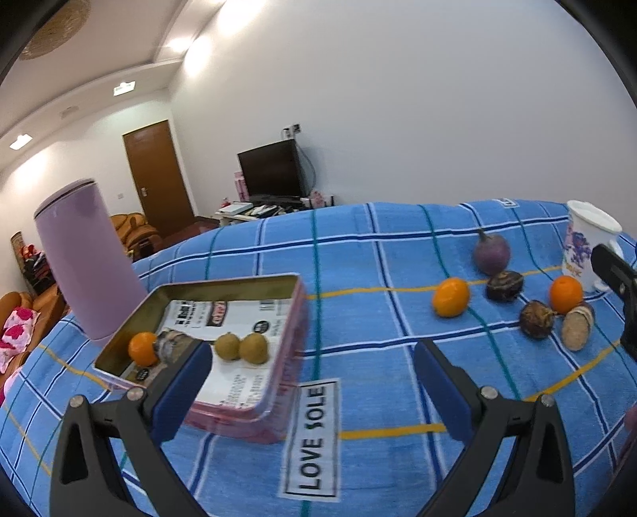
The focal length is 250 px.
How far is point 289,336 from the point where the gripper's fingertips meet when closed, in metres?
0.054

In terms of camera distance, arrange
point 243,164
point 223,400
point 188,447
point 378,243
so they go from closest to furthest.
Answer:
point 188,447 < point 223,400 < point 378,243 < point 243,164

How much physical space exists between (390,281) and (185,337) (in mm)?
227

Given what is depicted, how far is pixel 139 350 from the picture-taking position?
20.1 centimetres

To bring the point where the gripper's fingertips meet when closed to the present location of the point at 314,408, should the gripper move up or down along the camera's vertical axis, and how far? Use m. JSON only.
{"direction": "down", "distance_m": 0.066}

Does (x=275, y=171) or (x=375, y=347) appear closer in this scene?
(x=375, y=347)

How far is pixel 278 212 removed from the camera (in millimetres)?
1725

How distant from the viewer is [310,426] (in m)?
0.147

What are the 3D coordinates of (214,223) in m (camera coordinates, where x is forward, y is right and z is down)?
(3.615, -1.561, -0.774)

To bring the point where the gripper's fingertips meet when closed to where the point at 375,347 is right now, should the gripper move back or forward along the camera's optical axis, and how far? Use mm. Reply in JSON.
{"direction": "forward", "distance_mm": 66}

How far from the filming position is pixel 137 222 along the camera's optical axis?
286.5cm

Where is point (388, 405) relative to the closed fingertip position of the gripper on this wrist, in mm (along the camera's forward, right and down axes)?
(16, 54, 59)

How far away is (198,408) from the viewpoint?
4.91 inches

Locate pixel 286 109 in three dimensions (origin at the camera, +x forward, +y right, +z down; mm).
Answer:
(1555, -198, -1243)

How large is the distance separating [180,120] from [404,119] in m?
3.651

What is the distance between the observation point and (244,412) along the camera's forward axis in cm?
11.9

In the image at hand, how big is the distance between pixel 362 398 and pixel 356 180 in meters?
1.521

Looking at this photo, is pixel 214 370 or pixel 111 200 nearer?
pixel 214 370

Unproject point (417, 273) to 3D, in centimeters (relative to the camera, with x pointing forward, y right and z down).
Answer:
(27.3, 12.5, 0.1)

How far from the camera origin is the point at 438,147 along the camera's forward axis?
39.77 inches

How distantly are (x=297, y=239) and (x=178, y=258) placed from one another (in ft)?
0.666

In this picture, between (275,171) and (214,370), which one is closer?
(214,370)

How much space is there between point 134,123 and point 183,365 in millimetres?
4745

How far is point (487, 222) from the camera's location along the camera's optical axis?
0.893 feet

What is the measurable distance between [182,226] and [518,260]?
15.051 feet

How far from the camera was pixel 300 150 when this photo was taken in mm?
1685

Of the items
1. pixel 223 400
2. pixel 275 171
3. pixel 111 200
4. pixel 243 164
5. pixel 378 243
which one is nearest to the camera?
pixel 223 400
